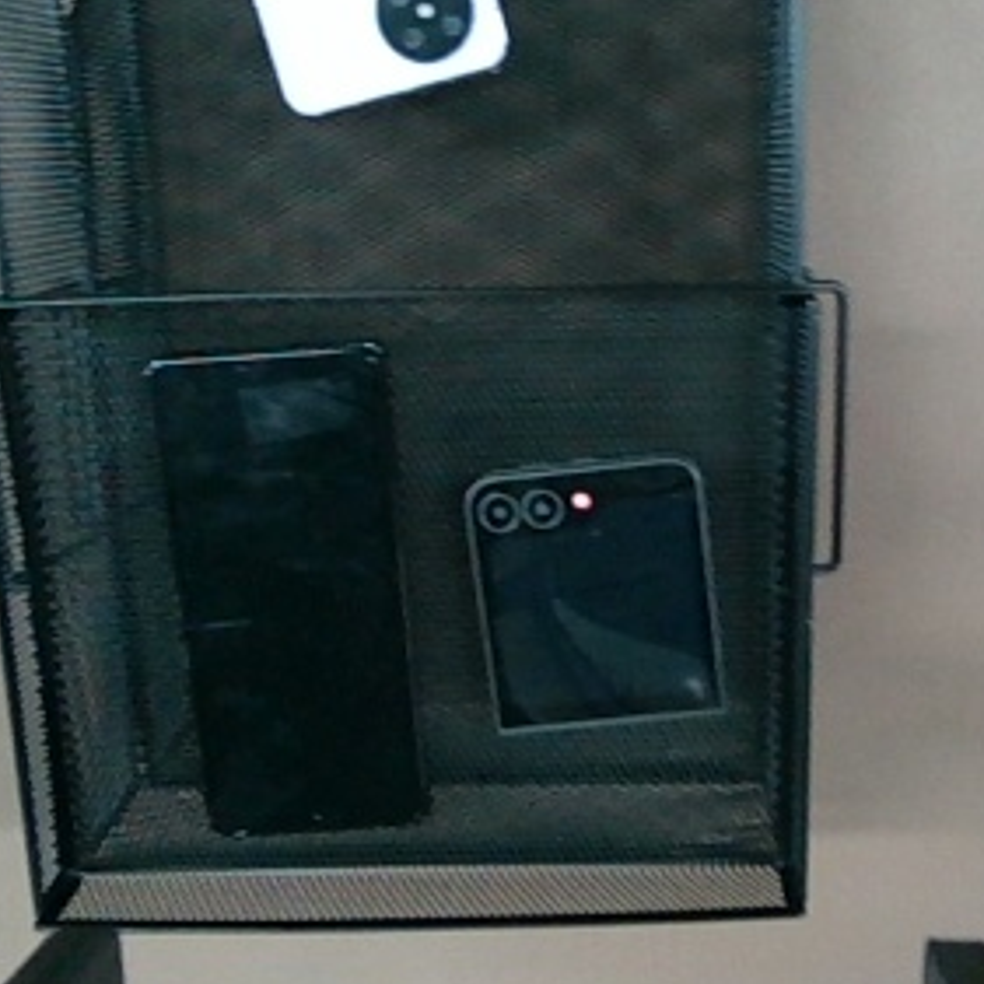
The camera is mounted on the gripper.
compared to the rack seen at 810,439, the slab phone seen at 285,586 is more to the left in this shot.
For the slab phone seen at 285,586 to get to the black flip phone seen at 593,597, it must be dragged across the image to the right.
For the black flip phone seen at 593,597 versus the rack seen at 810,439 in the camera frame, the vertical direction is down.
